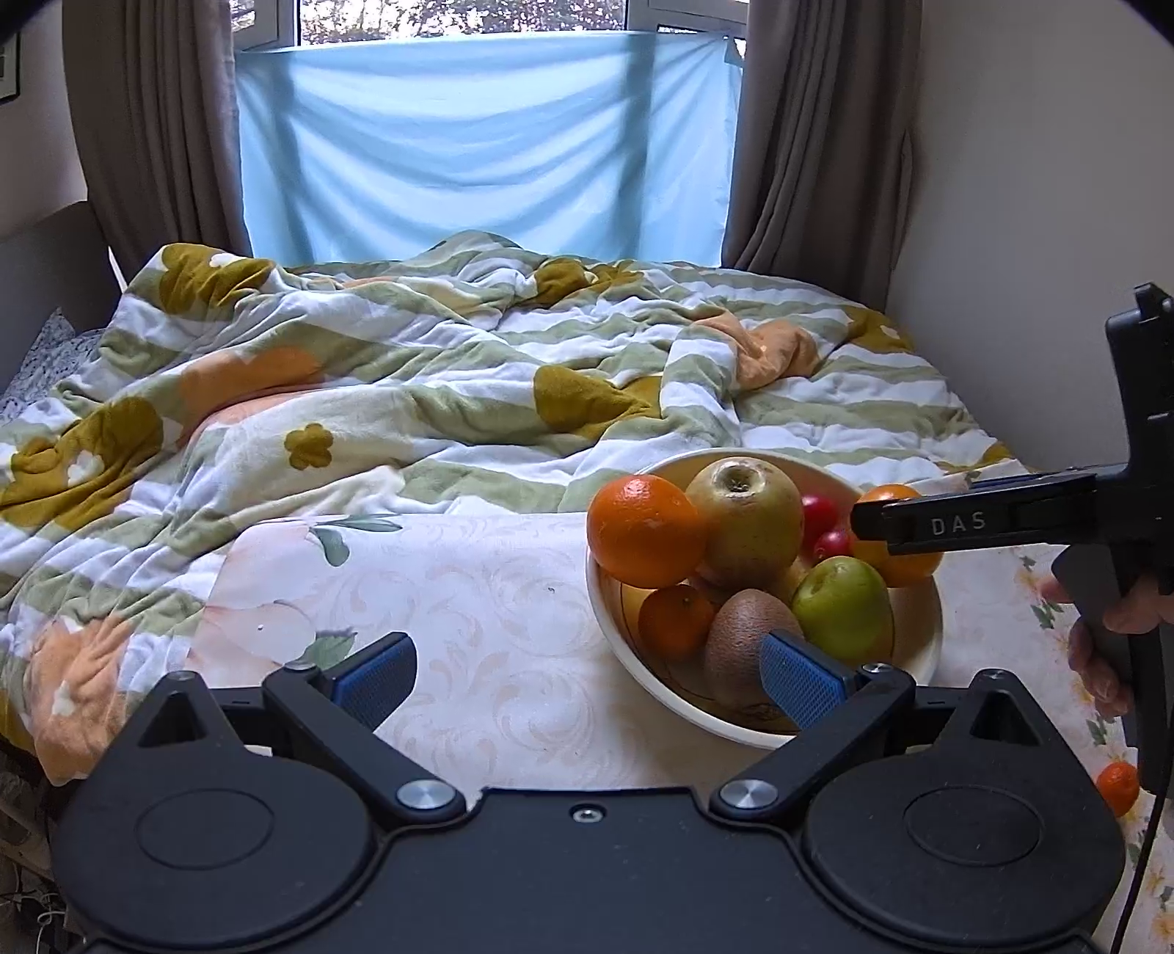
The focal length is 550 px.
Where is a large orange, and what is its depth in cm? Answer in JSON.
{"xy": [646, 530], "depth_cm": 24.0}
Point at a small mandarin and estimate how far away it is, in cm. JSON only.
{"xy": [676, 621], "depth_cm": 24.8}
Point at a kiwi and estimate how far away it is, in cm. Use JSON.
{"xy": [745, 639], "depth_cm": 22.4}
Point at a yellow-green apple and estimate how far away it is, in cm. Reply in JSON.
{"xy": [745, 522], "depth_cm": 26.3}
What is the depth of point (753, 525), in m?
0.262
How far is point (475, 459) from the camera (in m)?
0.657
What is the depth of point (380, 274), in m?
1.023
